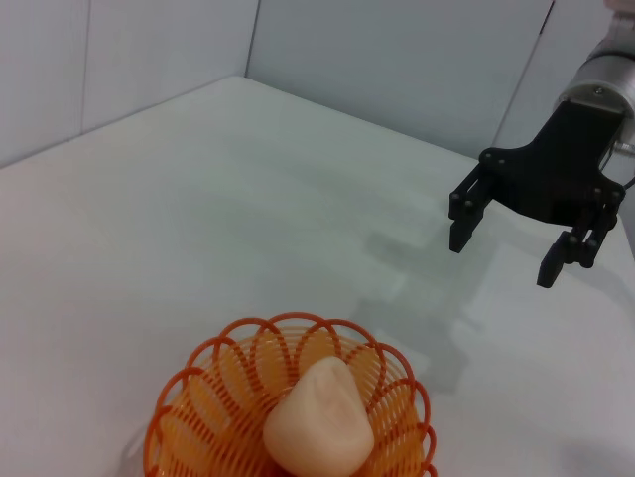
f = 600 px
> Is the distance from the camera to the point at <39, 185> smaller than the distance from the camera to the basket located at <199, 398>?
No.
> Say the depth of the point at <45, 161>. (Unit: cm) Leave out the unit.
53.9
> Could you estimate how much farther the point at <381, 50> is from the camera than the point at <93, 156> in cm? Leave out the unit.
30.4
